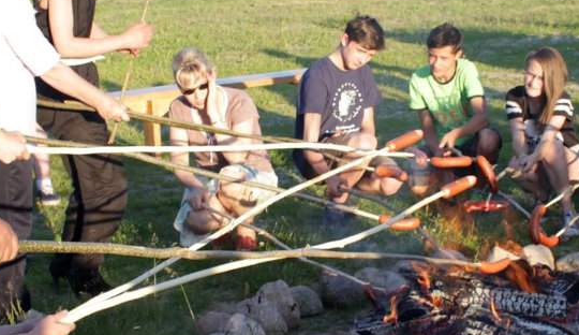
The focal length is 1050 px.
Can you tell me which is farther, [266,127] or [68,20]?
[266,127]

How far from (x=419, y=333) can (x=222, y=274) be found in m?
1.37

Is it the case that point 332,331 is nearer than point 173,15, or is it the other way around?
point 332,331

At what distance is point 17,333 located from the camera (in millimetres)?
3046

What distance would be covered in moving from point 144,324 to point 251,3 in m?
16.8

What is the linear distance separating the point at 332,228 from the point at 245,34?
963 cm

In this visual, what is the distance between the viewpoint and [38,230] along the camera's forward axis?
22.1 feet

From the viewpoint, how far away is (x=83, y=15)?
5249 mm

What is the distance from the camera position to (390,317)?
470 cm

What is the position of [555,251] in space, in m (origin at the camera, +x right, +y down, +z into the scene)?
(1.48, 0.46, 5.87)

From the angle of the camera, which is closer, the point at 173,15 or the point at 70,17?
the point at 70,17

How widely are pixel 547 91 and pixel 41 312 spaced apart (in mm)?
3225

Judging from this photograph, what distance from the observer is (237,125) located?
19.9 feet

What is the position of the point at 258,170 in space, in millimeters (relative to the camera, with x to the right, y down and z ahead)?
(-184, 14, 6321)

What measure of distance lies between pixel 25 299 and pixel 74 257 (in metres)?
0.49

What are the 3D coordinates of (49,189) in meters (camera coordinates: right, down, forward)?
(-1.67, 0.15, 7.37)

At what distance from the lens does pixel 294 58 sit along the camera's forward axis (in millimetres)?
13160

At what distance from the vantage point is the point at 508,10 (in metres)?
16.9

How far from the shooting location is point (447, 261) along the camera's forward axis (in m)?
4.74

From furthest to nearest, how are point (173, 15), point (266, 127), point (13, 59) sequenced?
1. point (173, 15)
2. point (266, 127)
3. point (13, 59)

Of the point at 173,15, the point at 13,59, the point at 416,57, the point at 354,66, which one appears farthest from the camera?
the point at 173,15

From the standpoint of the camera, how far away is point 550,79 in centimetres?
631

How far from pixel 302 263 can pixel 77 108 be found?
1.45 m
